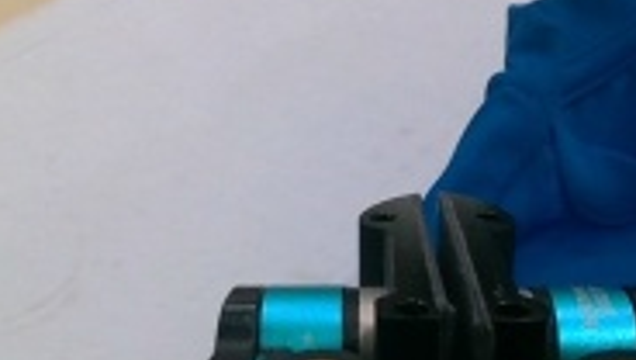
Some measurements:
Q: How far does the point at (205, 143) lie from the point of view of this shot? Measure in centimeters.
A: ~27.3 cm
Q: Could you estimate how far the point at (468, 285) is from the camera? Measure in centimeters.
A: ~8.9 cm
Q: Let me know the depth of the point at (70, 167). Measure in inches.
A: ~10.7 in
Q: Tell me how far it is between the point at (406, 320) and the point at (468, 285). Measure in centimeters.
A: ~1.0 cm
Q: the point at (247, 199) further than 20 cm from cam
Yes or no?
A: yes
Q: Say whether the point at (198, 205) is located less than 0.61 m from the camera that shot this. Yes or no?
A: yes
